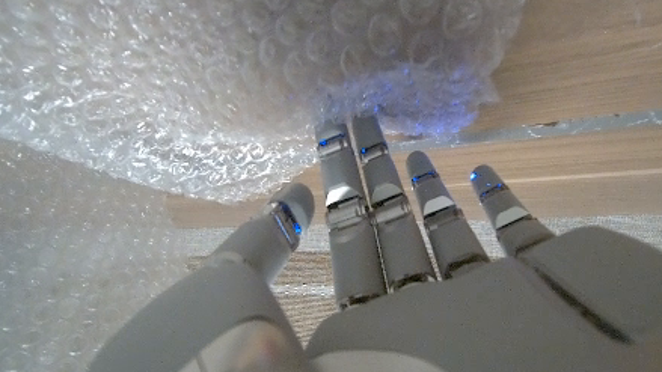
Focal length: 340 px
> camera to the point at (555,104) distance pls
Approx. 15.5 cm
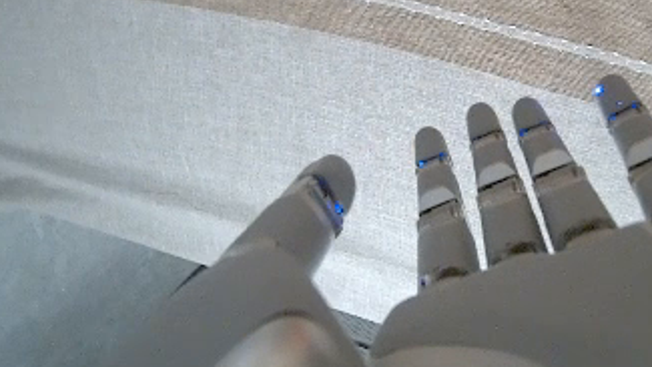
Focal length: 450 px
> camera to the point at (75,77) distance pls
Approx. 83.6 cm
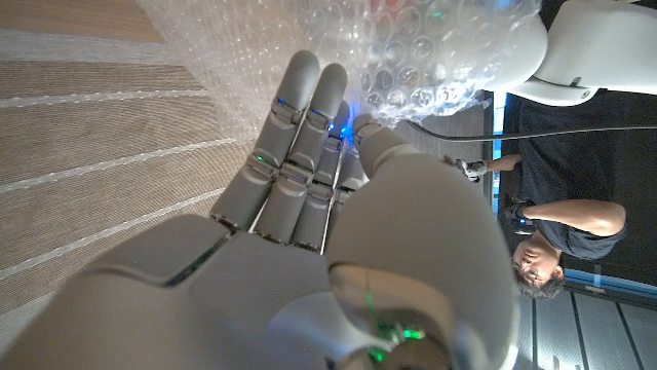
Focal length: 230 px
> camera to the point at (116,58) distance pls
Approx. 42.4 cm
